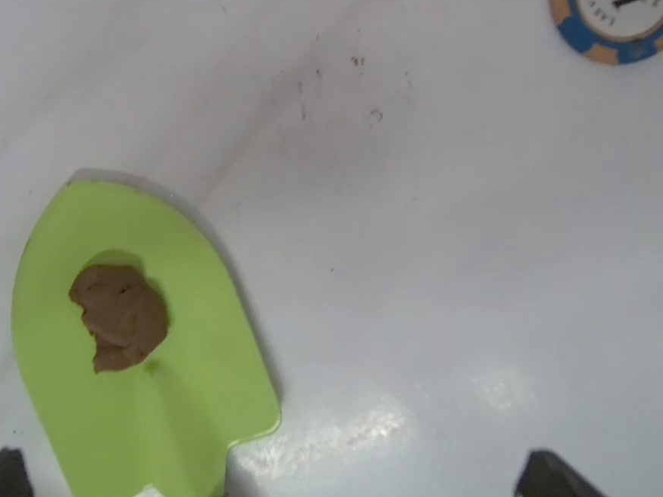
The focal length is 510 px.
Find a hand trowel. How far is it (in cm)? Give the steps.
Pixel: (145, 425)
Endpoints: (63, 473), (273, 390)
Size in pixels = sqrt((273 - 63)^2 + (473 - 390)^2) = 226 px
Physical size: about 7.3 cm
Depth = focal length * physical size / size in pixels = 510 * 7.3 / 226 = 16.5 cm
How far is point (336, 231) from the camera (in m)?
0.165
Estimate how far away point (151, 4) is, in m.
0.166
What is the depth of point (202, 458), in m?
0.166
